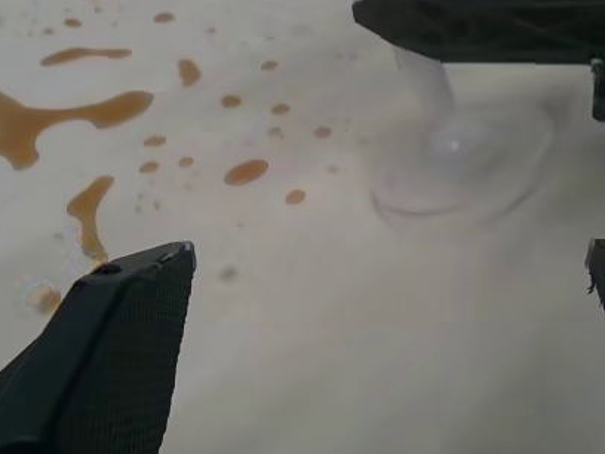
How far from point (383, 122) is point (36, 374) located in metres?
0.20

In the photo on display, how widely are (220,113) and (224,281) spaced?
3.78 inches

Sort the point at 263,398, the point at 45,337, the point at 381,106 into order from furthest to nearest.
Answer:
the point at 381,106
the point at 263,398
the point at 45,337

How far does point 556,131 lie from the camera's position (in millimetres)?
226

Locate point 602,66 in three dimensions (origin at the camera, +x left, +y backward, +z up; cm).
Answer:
(-8.1, -15.0, 4.3)

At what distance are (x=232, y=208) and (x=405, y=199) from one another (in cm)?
6.4

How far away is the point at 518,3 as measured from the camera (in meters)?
0.15

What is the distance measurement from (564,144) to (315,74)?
117 millimetres

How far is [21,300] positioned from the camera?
0.20 metres

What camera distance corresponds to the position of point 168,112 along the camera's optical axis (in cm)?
26.8

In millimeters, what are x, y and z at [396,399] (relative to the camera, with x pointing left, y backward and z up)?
(-25, -158, -47)

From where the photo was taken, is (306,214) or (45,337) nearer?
(45,337)

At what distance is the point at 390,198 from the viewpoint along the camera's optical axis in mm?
213

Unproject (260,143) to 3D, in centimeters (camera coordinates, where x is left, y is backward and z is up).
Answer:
(1.7, -24.5, 3.5)

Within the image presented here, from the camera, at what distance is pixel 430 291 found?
182 millimetres

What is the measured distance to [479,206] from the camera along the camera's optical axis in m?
0.20

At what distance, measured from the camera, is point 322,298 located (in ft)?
0.61

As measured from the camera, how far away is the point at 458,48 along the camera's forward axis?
16.3cm

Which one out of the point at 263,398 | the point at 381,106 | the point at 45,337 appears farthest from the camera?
the point at 381,106

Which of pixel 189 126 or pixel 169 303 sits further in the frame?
pixel 189 126

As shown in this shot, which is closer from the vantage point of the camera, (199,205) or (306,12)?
(199,205)

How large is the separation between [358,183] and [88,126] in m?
0.13

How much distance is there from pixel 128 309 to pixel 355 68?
0.22m
